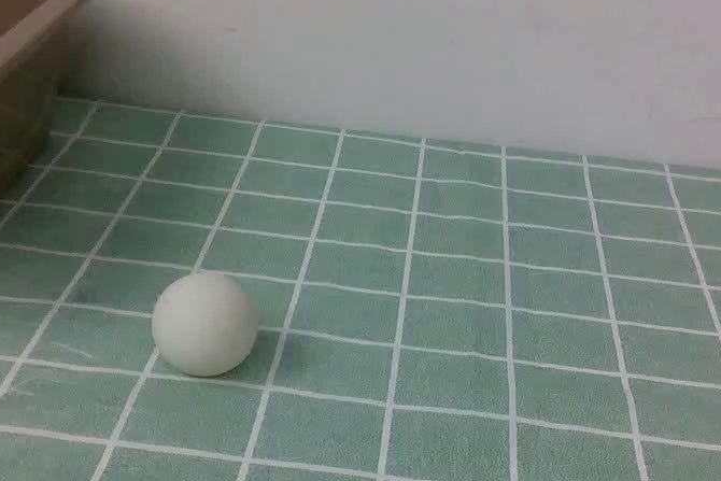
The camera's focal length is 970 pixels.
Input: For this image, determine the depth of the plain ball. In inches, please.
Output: Approximately 14.3 inches.
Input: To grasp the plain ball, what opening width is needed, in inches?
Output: I'd say 1.6 inches.
